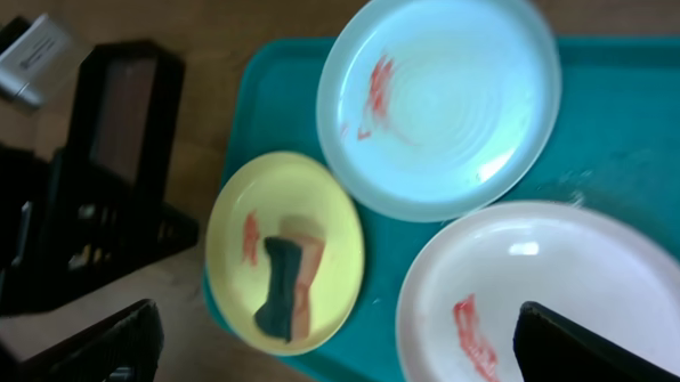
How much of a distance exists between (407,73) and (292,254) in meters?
0.18

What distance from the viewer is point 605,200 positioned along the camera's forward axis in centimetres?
24.5

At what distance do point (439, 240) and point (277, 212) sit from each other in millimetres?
169

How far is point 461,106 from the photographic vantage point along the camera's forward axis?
286mm

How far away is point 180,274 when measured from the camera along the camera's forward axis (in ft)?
1.46

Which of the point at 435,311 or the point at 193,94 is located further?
the point at 193,94

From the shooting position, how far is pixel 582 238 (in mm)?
243

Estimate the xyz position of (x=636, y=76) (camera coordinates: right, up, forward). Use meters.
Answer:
(0.195, 0.075, 0.242)

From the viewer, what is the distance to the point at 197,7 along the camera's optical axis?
0.47 metres

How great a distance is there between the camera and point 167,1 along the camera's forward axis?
0.50m

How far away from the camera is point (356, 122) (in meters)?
0.33

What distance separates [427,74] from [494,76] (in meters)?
0.05

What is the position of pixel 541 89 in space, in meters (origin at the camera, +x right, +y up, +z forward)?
(0.136, 0.069, 0.249)

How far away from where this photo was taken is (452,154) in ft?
0.95

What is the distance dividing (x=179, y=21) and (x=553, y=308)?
52.5 cm

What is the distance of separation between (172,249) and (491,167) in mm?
219

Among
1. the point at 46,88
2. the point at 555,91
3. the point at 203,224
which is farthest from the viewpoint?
the point at 203,224

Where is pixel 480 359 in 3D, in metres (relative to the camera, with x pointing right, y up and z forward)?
(0.103, -0.123, 0.272)

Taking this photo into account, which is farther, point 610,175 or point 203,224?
point 203,224

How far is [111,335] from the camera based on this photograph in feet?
0.25

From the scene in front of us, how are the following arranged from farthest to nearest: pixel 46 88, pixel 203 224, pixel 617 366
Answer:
1. pixel 203 224
2. pixel 46 88
3. pixel 617 366

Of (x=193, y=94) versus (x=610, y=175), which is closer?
(x=610, y=175)

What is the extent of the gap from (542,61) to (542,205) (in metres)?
0.10
